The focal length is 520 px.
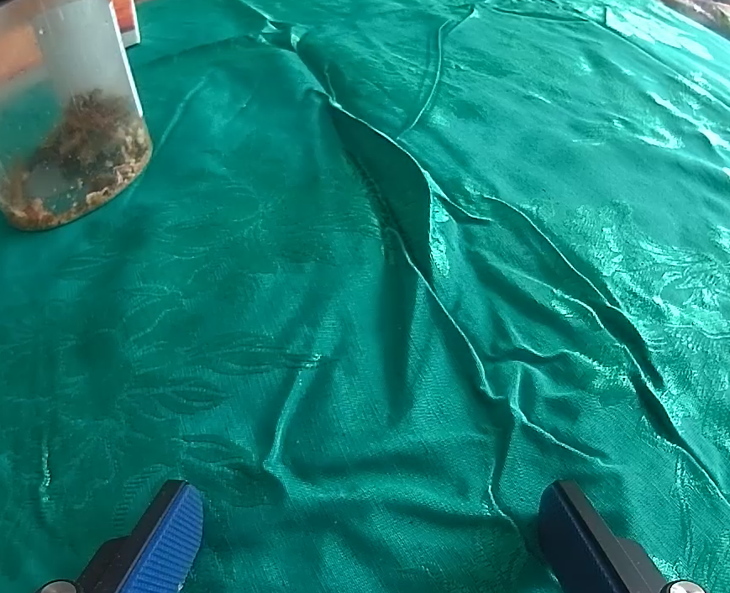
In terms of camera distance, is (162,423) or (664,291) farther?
(664,291)

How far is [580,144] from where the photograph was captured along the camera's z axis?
0.217m

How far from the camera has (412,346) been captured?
142 mm

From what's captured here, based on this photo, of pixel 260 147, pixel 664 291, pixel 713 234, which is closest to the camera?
pixel 664 291

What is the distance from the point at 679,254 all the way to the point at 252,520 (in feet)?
0.558

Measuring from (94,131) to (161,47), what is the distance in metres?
0.195

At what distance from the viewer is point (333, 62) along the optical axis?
272 mm

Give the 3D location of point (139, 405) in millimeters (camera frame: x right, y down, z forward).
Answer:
(-63, 29, 133)

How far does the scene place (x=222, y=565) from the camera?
0.337 ft

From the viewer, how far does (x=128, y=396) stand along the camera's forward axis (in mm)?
135

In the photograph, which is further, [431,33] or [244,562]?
[431,33]

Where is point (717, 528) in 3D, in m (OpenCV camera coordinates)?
(0.091, 0.057, 0.100)

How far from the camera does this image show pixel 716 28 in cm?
53.8

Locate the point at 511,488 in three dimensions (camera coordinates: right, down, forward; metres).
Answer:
(0.035, 0.045, 0.113)

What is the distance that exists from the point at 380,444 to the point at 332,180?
111 mm

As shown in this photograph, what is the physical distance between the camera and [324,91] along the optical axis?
0.826ft

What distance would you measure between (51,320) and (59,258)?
1.35 inches

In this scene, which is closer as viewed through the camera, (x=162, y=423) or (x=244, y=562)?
(x=244, y=562)

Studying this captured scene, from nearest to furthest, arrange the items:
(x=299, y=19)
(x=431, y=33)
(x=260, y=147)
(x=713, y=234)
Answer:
(x=713, y=234) → (x=260, y=147) → (x=431, y=33) → (x=299, y=19)

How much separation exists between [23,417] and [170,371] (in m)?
0.052

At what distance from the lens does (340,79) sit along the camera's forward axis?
25.8cm

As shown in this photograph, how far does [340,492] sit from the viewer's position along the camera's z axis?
0.376 feet

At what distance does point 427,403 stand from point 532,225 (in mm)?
82
